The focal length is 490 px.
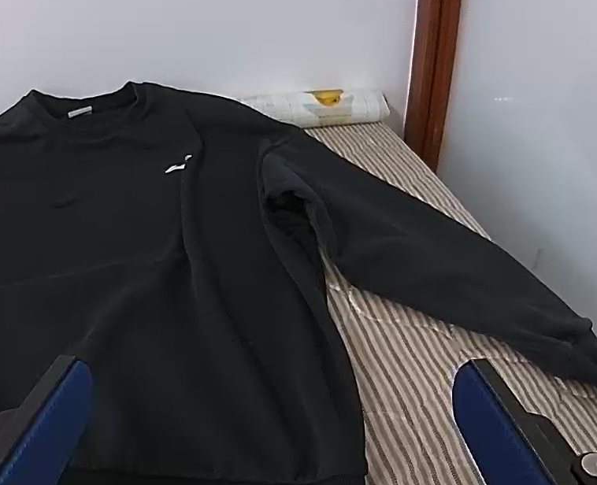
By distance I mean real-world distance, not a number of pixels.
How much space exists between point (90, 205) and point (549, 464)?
1.875 feet

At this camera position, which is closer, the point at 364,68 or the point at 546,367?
the point at 546,367

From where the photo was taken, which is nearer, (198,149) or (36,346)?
(36,346)

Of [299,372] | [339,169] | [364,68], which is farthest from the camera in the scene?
[364,68]

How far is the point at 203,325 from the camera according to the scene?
400mm

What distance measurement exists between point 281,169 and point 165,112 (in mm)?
238

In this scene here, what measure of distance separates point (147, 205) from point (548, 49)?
0.521 m

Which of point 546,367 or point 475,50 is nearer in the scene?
point 546,367

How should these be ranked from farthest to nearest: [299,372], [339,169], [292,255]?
1. [339,169]
2. [292,255]
3. [299,372]

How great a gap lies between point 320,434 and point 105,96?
1.894 feet

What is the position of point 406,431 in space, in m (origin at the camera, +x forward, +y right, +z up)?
(0.348, 0.084, -0.144)

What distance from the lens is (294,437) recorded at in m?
0.326

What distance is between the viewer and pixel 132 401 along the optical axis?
0.333 meters

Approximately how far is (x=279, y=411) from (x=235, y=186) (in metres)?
0.305

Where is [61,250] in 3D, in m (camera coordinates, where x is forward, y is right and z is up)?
(0.491, -0.258, -0.010)

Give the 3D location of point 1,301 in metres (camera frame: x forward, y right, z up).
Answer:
(0.405, -0.283, -0.059)

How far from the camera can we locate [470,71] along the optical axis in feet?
2.221

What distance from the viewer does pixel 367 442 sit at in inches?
13.47

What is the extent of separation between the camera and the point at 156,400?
336mm

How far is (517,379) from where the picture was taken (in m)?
0.383

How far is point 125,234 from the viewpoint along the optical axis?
20.00 inches

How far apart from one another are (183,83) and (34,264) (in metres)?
0.363

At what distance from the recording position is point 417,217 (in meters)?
0.536
